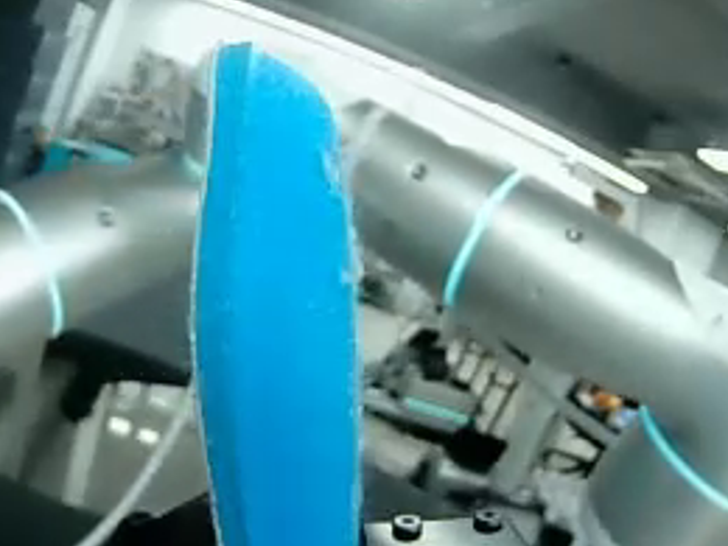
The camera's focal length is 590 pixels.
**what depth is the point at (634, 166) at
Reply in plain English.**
493 centimetres from the camera.

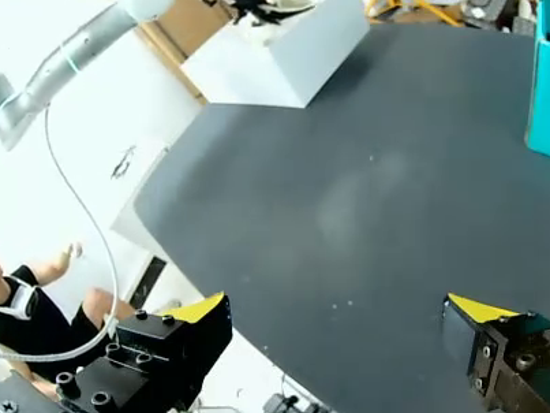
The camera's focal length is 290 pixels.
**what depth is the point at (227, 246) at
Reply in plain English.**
44 centimetres from the camera.

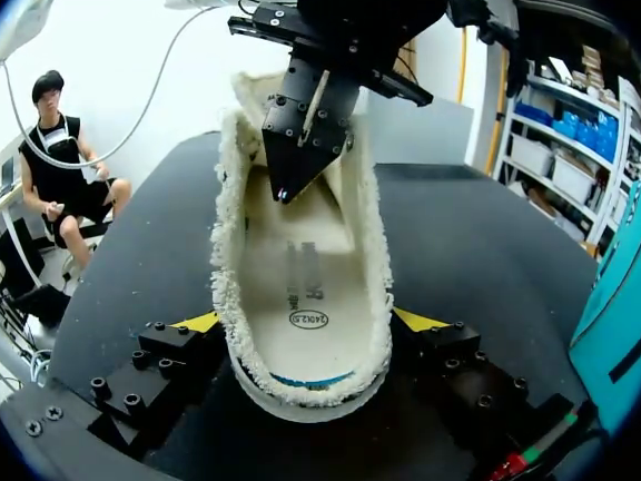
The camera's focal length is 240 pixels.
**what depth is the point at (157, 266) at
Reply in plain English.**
15 centimetres from the camera.

